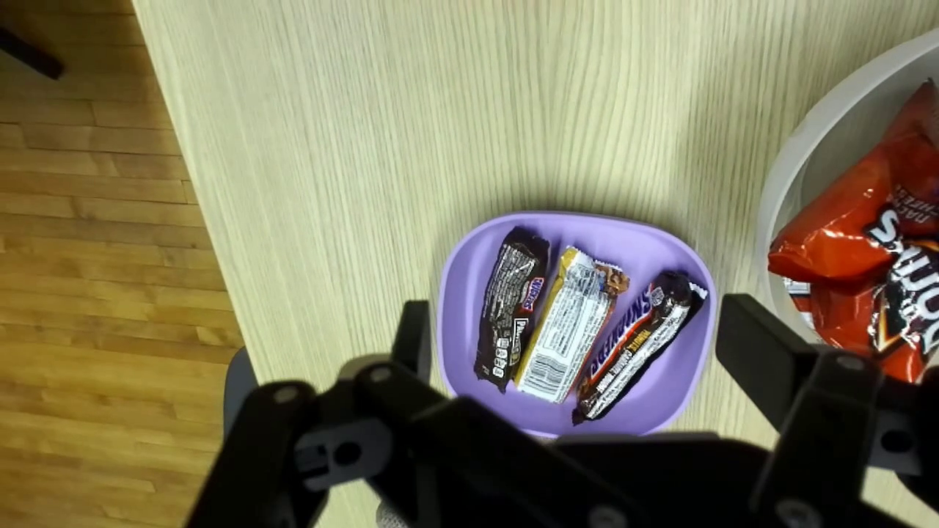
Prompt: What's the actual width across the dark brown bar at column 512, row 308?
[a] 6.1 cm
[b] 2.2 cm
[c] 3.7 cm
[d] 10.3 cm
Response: c

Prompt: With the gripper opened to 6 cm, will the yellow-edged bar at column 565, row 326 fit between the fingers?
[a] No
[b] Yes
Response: b

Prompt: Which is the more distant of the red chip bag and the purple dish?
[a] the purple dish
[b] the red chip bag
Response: a

